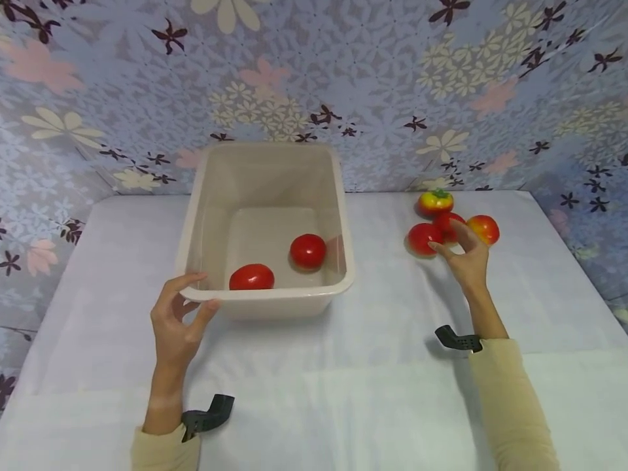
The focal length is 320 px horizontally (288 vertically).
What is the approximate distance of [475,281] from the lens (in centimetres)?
48.7

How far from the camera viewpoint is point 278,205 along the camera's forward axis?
0.70 m

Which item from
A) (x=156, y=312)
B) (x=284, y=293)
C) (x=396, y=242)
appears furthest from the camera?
(x=396, y=242)

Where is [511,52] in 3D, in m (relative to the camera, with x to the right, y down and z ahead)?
(0.266, -0.274, 0.411)

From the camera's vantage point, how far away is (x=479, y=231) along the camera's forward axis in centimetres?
60.5

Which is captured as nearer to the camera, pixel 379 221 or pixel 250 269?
pixel 250 269

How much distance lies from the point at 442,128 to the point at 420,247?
251 millimetres

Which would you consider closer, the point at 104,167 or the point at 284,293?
the point at 284,293

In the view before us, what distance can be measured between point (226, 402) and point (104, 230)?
17.58 inches

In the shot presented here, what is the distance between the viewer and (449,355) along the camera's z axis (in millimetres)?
522

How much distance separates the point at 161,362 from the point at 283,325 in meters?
0.19

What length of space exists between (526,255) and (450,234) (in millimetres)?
200

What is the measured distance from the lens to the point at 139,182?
2.162ft

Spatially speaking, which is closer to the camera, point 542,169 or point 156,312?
point 156,312

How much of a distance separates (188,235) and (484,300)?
449 millimetres

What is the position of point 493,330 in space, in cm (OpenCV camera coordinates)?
(26.2, 15.3, 44.7)

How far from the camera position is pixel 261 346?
0.52 meters

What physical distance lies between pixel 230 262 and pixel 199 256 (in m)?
0.15

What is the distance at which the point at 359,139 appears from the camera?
1.829ft

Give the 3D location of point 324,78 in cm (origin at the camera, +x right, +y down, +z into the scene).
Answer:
(1.4, -23.8, 43.2)

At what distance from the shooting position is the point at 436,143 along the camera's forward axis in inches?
22.42

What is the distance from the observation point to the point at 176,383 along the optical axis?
39.1 centimetres

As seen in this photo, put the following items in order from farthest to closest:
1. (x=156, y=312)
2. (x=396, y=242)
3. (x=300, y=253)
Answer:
(x=396, y=242)
(x=300, y=253)
(x=156, y=312)
